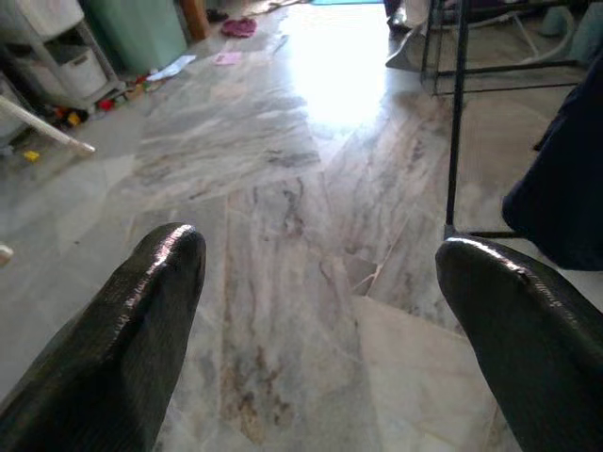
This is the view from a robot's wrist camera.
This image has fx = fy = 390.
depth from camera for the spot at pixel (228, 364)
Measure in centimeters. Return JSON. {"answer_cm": 83.6}
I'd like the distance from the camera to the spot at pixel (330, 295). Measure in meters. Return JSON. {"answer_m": 0.912}
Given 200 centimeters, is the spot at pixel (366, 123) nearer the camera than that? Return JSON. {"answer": true}
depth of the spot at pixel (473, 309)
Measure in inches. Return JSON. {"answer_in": 3.5}
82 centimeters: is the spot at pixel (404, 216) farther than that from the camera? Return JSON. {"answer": true}
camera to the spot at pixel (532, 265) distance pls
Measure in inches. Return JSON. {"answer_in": 3.0}
